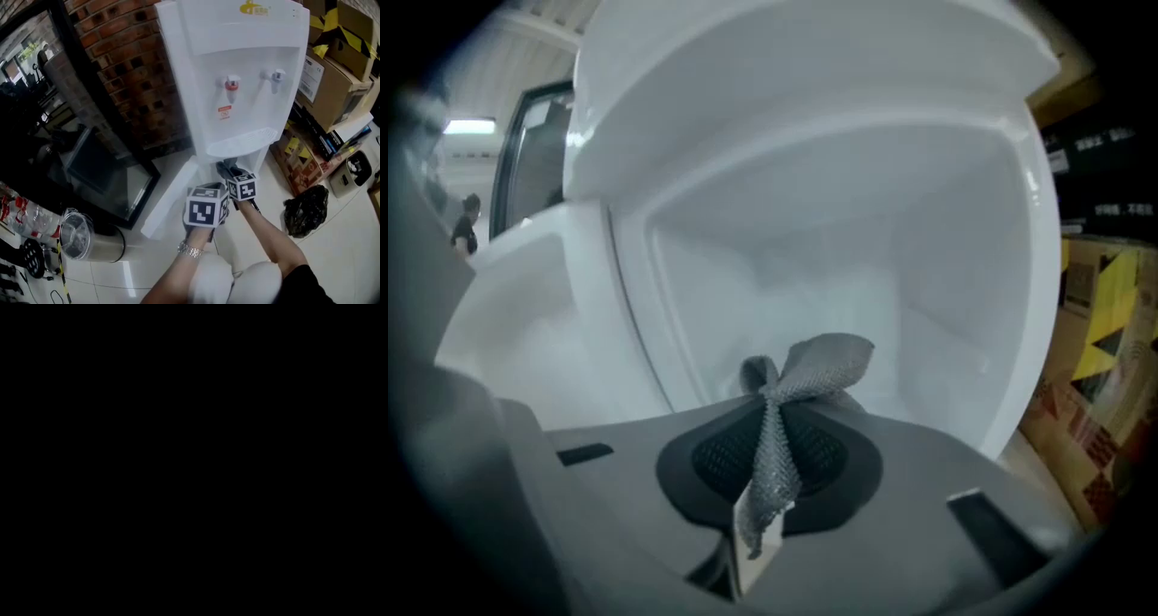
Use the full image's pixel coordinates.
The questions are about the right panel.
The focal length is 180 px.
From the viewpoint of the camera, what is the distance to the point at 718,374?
15.4cm

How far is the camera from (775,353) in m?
0.264

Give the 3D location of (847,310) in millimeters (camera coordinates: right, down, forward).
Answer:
(96, 6, 233)

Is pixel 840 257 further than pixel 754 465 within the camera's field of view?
Yes

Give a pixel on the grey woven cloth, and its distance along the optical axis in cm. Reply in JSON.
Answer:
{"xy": [809, 369], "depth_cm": 10.1}

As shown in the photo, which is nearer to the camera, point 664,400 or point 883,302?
point 664,400

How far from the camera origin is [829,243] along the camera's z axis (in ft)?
0.715

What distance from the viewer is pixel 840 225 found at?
0.203 m

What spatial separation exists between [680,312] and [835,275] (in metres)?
0.186

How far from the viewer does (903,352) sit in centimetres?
21.9

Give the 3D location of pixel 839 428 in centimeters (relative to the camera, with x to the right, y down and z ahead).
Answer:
(2.6, 5.0, 6.3)

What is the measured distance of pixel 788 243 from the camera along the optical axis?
22.4 centimetres

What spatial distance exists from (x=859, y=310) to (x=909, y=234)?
117mm

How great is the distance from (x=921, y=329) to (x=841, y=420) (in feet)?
0.663

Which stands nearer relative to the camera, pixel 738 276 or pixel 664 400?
pixel 664 400

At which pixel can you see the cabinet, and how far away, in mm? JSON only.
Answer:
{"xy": [869, 278], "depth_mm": 219}

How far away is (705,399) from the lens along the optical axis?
0.133m

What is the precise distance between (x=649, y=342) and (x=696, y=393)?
0.055m

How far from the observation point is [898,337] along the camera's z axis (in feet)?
0.727
